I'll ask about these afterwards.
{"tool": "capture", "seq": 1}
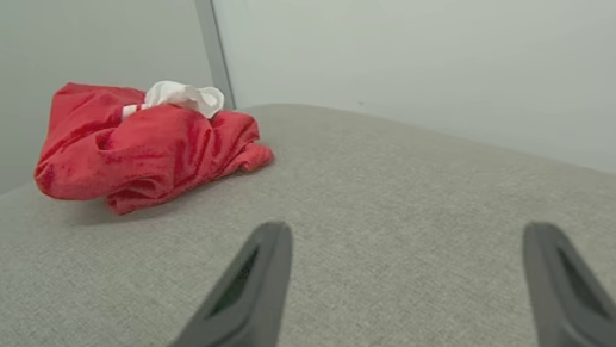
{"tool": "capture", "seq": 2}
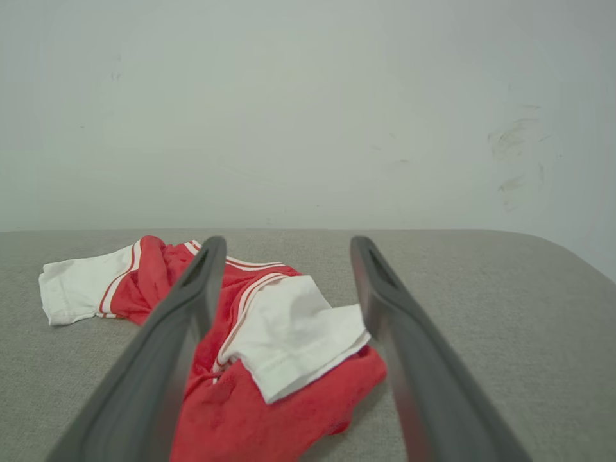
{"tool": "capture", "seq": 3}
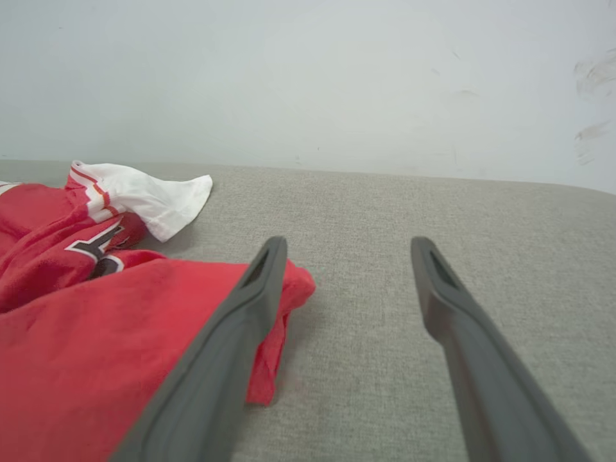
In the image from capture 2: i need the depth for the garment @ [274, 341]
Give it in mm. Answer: About 199 millimetres from the camera.
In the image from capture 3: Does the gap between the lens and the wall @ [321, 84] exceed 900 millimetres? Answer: nope
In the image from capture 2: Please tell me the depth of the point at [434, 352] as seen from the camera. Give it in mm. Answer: About 68 millimetres.
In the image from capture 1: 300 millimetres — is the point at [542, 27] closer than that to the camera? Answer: nope
